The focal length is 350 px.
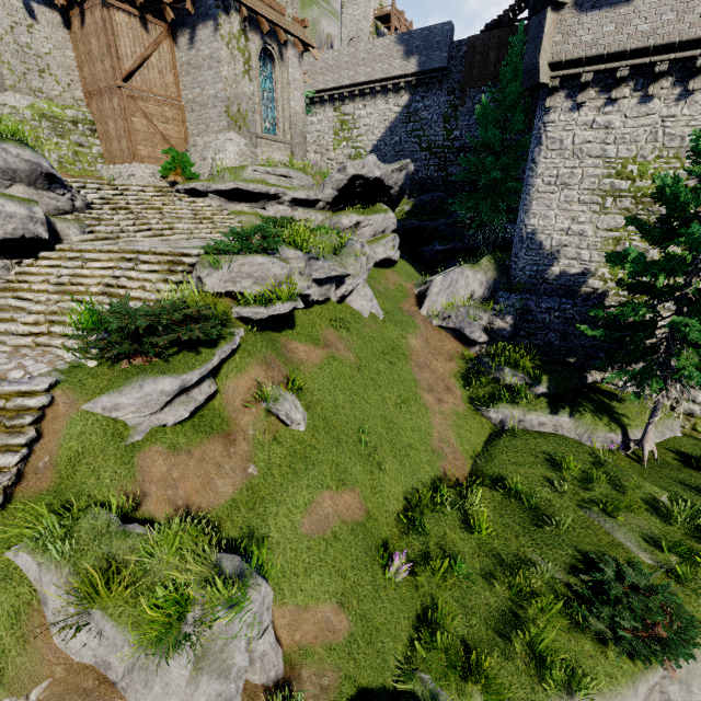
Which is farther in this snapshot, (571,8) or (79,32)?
(79,32)

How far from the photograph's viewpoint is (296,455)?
8.40m

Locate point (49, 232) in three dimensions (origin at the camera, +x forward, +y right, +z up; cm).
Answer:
(1001, -858, 336)

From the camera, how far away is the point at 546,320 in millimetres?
14688

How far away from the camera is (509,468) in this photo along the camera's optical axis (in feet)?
36.5

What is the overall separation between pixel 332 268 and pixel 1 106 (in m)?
15.4

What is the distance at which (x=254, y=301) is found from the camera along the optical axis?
9359 millimetres

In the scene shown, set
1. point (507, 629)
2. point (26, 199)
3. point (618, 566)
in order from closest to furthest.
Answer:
point (507, 629), point (618, 566), point (26, 199)

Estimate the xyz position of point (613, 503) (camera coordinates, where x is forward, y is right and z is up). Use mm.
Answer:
(9344, 7022, -4073)

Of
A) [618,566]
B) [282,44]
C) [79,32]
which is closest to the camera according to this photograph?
[618,566]

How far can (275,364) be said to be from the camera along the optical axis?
9.32 meters

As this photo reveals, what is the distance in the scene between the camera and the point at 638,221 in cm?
1058

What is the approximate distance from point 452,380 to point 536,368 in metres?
3.05

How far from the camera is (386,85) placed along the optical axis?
90.3ft

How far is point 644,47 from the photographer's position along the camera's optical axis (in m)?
11.0

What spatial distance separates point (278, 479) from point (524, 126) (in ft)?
72.2

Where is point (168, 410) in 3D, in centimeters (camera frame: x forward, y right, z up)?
(688, -358, -117)

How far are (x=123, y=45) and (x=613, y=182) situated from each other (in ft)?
67.2

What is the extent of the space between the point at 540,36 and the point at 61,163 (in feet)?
65.4

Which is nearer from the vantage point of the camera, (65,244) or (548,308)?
(65,244)

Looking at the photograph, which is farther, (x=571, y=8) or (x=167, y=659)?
(x=571, y=8)

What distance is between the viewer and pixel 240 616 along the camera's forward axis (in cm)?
489

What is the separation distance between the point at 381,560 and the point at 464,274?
42.6 feet
